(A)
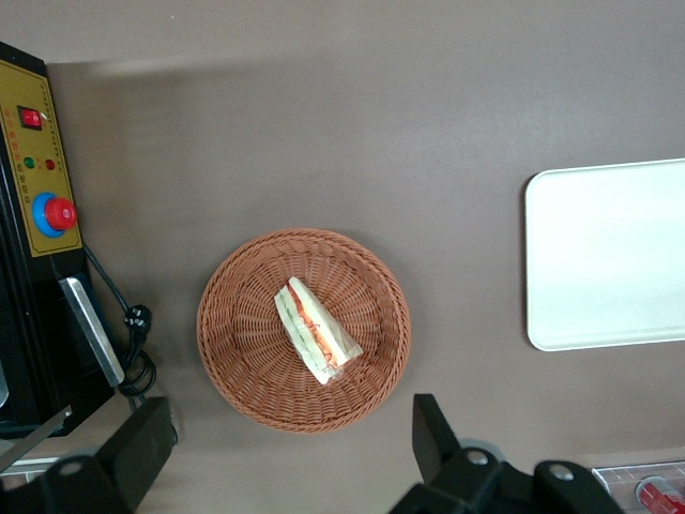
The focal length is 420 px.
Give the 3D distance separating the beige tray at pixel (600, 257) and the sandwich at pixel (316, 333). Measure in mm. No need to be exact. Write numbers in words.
four hundred twenty-eight millimetres
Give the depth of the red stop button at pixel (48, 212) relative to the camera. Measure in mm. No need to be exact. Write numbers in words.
five hundred sixteen millimetres
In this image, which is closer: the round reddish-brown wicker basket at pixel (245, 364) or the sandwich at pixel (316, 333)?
the sandwich
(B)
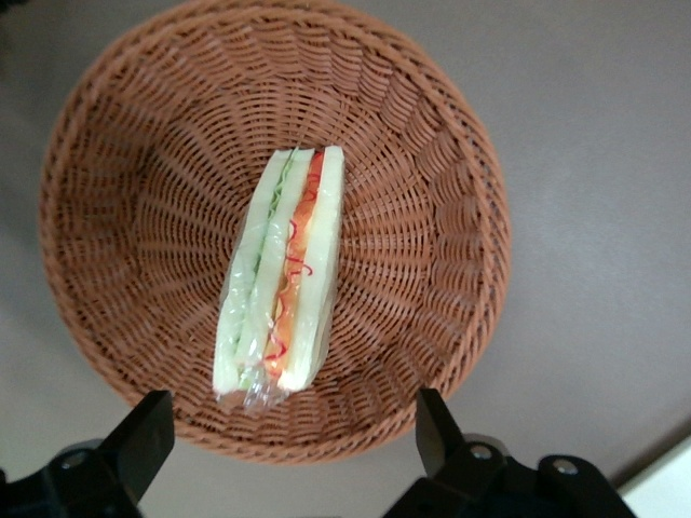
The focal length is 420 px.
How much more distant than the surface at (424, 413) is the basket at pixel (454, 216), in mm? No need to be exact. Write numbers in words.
one hundred twenty-nine millimetres
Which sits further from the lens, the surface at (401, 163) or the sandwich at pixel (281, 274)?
the surface at (401, 163)
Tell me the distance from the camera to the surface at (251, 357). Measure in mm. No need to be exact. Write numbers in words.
one hundred ninety-nine millimetres
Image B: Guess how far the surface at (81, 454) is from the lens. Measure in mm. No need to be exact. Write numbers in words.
one hundred five millimetres
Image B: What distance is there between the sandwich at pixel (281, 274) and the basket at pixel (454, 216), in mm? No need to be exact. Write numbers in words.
one hundred nineteen millimetres
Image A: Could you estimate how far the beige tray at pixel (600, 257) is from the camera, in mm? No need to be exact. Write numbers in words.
six hundred two millimetres
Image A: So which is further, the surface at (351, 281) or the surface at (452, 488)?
the surface at (351, 281)
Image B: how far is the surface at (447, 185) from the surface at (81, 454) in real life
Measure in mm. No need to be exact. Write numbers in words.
two hundred twenty-five millimetres
